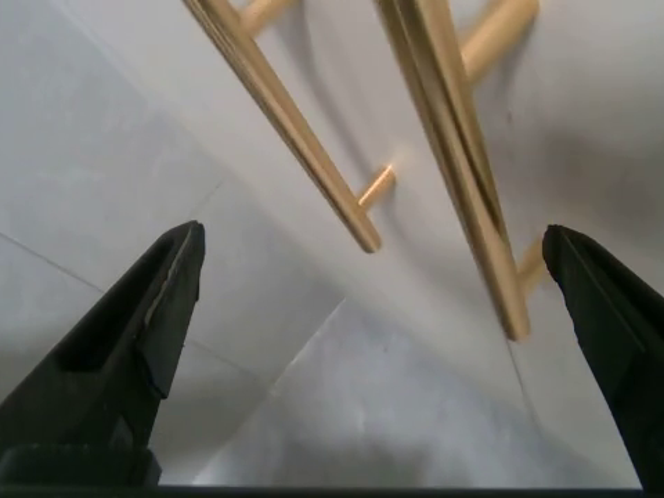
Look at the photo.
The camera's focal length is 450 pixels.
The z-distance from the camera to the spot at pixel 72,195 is 19 in.
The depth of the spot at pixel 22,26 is 16 in.
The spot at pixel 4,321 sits 20 in from the camera.
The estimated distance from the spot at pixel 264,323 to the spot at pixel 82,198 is 13 in.
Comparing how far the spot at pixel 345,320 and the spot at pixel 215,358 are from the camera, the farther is the spot at pixel 345,320.
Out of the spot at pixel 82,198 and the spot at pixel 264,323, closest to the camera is the spot at pixel 82,198.
